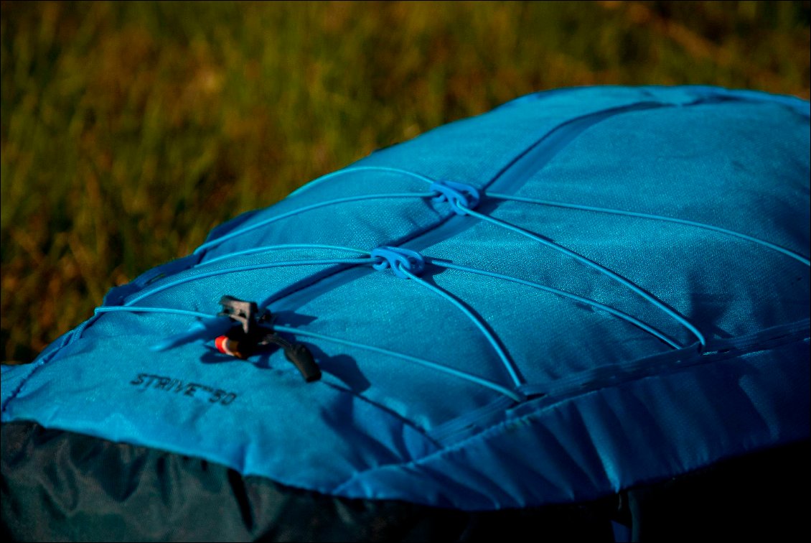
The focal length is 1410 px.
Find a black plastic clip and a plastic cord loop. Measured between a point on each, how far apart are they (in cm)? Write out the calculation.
Black plastic clip: at (260, 337), depth ~ 73.2 cm
Plastic cord loop: at (397, 261), depth ~ 79.7 cm
Difference across the image ~ 8.1 cm
Depth difference = 79.7 - 73.2 = 6.5 cm
Distance = sqrt(difference across the image**2 + depth difference**2) = sqrt(8.1**2 + 6.5**2) = 10.4 cm
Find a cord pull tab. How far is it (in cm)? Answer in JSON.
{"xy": [296, 356], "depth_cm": 71.0}
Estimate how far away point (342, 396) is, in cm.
70.3
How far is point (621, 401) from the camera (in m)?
0.740
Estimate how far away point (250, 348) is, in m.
0.729
